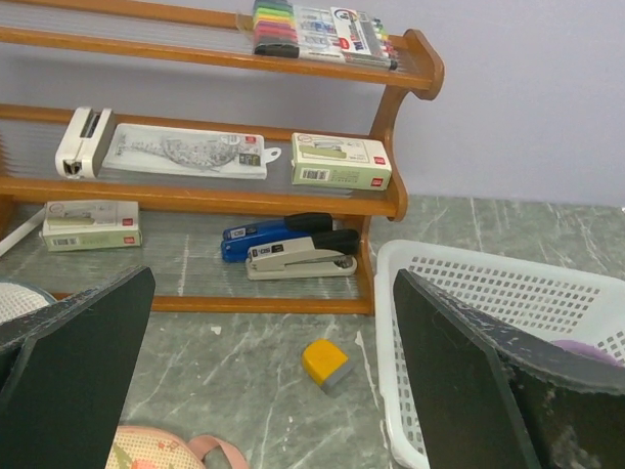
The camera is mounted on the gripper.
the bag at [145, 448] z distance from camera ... 39.0 cm
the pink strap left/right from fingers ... left by 8.1 cm
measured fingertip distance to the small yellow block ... 38.0 cm
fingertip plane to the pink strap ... 2.6 cm
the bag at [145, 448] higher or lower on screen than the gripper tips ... lower
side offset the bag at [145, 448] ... left by 12.3 cm
